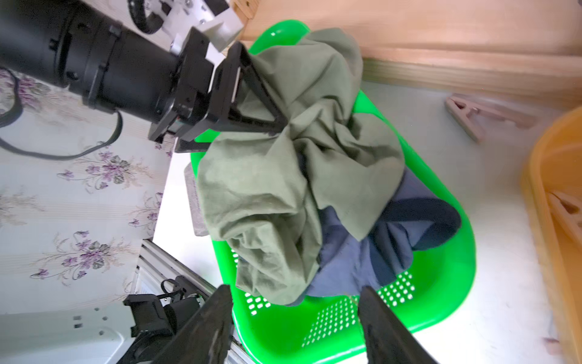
What would it take, sideways and vertically, for the arm to point at the tan clothespin @ (461,106) in cm? Right: 19.7 centimetres / up: 5.3 centimetres
What's the remaining forward stroke to the tan clothespin @ (461,106) in cm? 19.1 centimetres
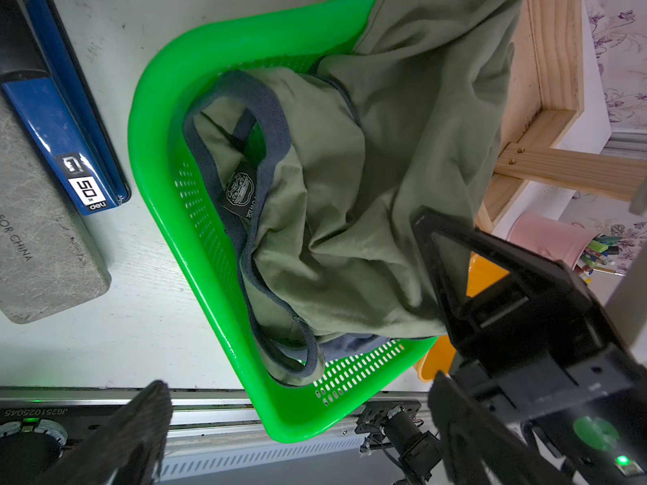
What would it take, sideways and vertically, for the arm to point at the green basket @ (290,37) in cm? Left: 0.7 centimetres / up: 11.4 centimetres
What's the remaining forward stroke to the green basket @ (290,37) in cm? 12.7 centimetres
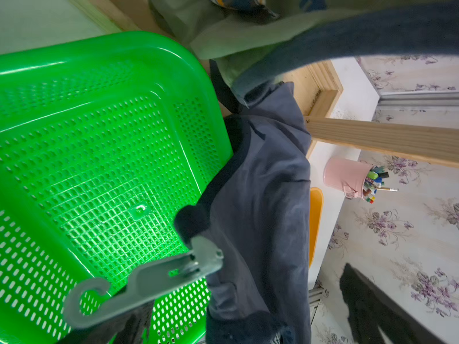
What's the remaining forward stroke to the green basket @ (104,147) in cm? 17.4 centimetres
